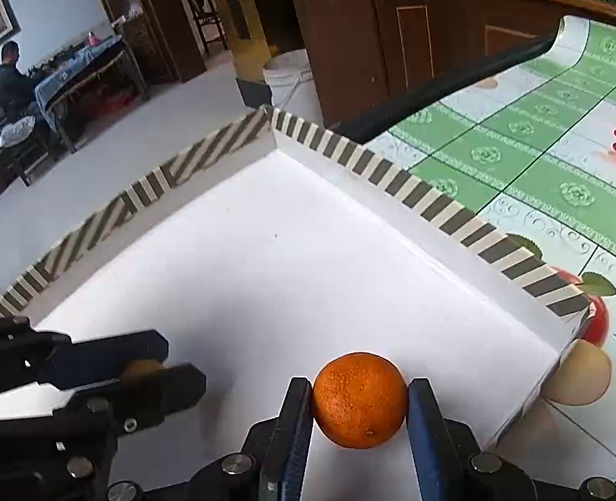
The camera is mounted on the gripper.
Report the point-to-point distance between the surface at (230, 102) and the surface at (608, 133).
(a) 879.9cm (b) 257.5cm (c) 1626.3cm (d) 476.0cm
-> b
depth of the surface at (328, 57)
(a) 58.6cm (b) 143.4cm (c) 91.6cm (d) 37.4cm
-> b
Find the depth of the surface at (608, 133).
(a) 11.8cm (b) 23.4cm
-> b
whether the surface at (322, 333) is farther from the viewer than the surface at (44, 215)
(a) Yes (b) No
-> b
